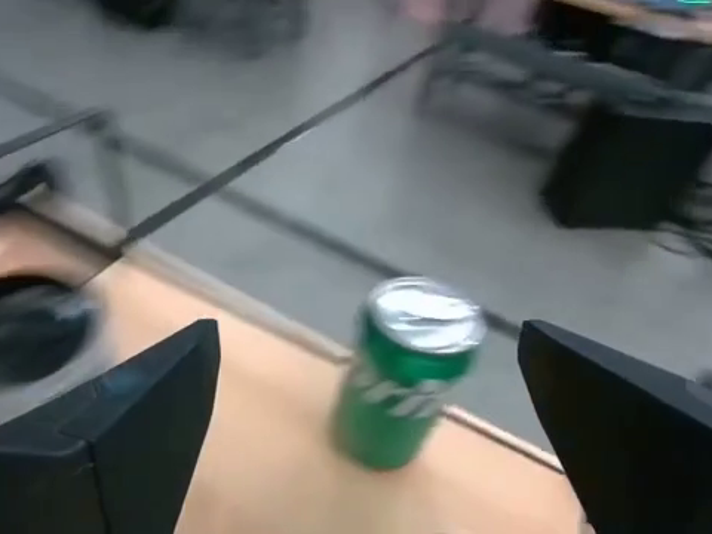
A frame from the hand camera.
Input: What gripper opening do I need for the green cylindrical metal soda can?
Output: 5.2 cm
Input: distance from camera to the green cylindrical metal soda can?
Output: 24.4 cm
